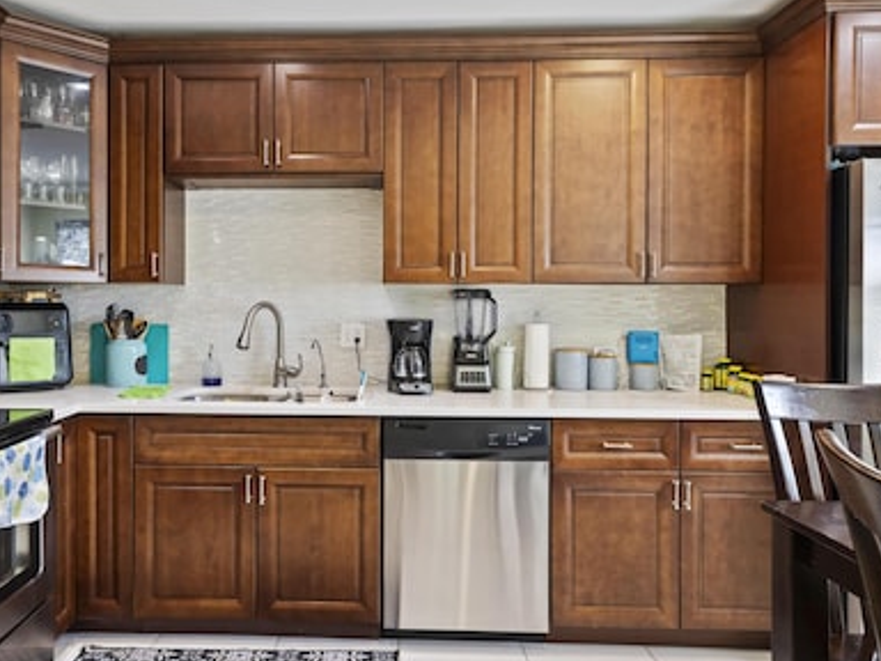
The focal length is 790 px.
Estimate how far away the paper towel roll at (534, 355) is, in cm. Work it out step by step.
Endpoints: (537, 321), (536, 390)
Real size: about 29.4 cm
Size in the image = sqrt((537 - 536)^2 + (390 - 321)^2) = 69 px
Depth = focal length * real size / size in the image = 790 * 29.4 / 69 = 336.6 cm
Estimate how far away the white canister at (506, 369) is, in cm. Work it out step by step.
Endpoints: (505, 342), (505, 391)
Real size: about 21.0 cm
Size in the image = 391 - 342 = 49 px
Depth = focal length * real size / size in the image = 790 * 21.0 / 49 = 338.6 cm
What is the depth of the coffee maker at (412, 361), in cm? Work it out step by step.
Endpoints: (409, 318), (409, 395)
Real size: about 32.8 cm
Size in the image = 395 - 318 = 77 px
Depth = focal length * real size / size in the image = 790 * 32.8 / 77 = 336.5 cm
